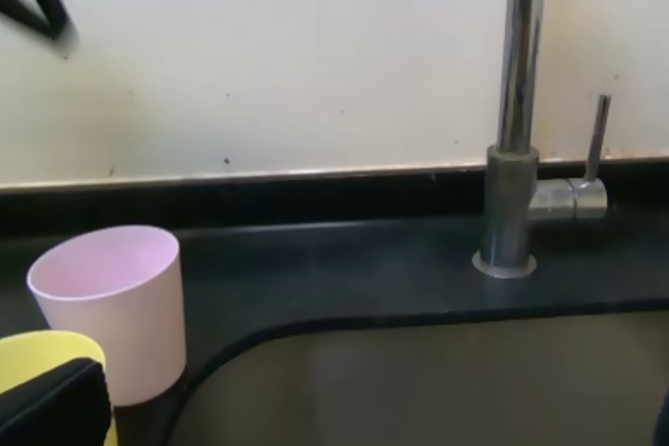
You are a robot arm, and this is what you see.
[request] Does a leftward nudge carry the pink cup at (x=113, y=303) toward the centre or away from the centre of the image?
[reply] away from the centre
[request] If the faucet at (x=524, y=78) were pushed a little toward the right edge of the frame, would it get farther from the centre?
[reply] yes
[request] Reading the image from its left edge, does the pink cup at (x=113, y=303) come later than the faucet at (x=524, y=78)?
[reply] no
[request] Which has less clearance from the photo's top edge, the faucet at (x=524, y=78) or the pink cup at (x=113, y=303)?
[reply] the faucet
